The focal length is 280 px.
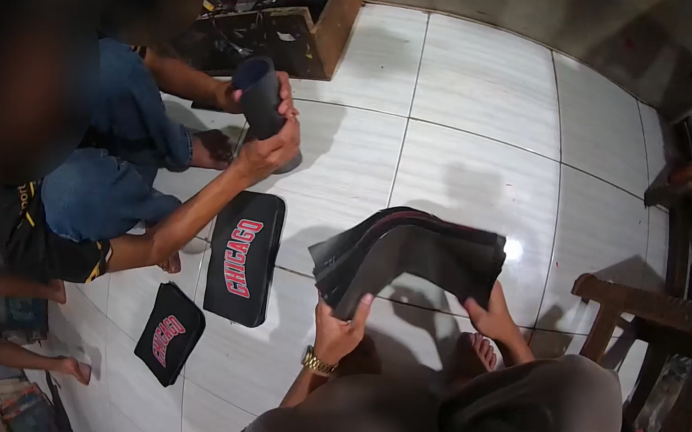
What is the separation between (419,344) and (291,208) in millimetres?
398

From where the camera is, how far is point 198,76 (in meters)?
0.42

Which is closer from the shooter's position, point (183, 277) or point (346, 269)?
point (346, 269)

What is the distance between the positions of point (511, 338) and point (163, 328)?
0.79 meters

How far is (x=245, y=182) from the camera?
0.51m

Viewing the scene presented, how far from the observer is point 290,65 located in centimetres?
63.2

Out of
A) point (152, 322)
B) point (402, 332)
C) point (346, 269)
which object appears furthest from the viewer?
point (152, 322)

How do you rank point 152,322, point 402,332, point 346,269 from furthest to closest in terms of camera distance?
point 152,322 → point 402,332 → point 346,269

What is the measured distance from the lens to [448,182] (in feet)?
1.86

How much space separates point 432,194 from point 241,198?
0.42 meters

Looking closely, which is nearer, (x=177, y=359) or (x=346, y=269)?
(x=346, y=269)

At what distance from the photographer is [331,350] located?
376mm

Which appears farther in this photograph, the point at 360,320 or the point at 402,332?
the point at 402,332

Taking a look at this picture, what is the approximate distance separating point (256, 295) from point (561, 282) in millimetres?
694

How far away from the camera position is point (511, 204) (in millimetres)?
546

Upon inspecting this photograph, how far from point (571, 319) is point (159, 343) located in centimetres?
105.1

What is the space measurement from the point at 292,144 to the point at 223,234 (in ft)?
0.92

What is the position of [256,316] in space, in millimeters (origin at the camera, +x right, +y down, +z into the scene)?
(-196, 221, 572)

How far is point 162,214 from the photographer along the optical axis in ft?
1.70

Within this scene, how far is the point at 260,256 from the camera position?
0.58m

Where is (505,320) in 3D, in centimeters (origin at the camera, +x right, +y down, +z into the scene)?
(24.2, 16.0, 36.0)

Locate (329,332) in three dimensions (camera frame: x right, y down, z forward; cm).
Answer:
(-2.3, 16.5, 37.6)

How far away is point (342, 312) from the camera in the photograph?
0.39 metres
